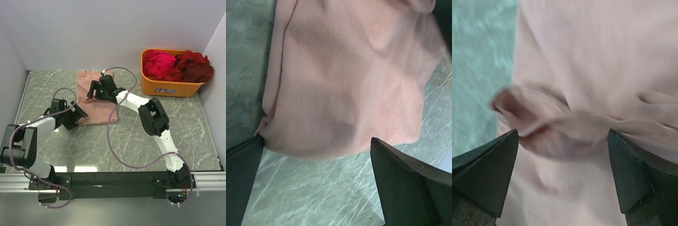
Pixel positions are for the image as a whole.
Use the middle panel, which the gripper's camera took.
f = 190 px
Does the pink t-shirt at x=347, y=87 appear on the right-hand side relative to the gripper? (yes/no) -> yes
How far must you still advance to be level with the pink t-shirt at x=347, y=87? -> 4.1 cm
